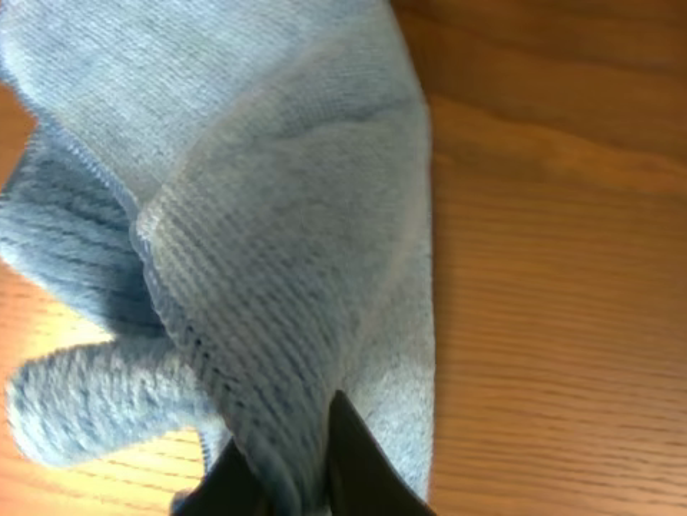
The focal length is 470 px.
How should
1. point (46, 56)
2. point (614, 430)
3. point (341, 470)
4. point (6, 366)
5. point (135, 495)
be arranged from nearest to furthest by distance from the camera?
point (341, 470), point (46, 56), point (6, 366), point (135, 495), point (614, 430)

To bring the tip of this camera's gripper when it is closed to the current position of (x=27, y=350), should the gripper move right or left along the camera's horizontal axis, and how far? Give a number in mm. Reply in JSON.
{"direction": "left", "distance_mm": 123}

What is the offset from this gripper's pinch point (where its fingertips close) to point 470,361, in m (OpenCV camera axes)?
(0.066, 0.011, 0.118)

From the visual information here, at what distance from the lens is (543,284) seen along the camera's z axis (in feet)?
0.686

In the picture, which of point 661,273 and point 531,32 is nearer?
point 531,32

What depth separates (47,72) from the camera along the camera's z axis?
0.157 meters

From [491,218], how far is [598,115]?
0.190 ft

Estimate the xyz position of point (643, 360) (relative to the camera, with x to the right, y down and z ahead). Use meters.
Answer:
(0.134, 0.046, 0.223)

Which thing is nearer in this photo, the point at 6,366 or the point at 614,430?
the point at 6,366

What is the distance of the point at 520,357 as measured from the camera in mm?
215

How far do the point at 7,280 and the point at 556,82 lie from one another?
0.234m

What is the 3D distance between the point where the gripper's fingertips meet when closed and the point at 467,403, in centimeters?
14.2

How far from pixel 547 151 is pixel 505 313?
0.069m

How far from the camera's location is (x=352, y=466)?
0.064m

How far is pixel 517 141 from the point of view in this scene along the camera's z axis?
19.4cm

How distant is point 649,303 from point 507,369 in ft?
0.223

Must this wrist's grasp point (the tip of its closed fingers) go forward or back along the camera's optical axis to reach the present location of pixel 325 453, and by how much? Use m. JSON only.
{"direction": "back", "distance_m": 0.020}

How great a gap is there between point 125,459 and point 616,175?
0.244 meters

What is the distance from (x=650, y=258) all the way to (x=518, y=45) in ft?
0.354

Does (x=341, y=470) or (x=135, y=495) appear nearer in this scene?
(x=341, y=470)

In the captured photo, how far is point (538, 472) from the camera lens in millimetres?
229

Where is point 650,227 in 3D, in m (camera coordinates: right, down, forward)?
(0.129, -0.013, 0.210)

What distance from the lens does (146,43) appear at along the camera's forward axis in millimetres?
162

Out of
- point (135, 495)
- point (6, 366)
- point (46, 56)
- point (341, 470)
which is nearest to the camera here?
point (341, 470)

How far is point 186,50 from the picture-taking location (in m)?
0.165

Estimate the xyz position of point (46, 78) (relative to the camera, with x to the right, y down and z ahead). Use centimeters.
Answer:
(-10.8, -6.6, 15.8)

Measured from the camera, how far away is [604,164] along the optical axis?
0.201 m
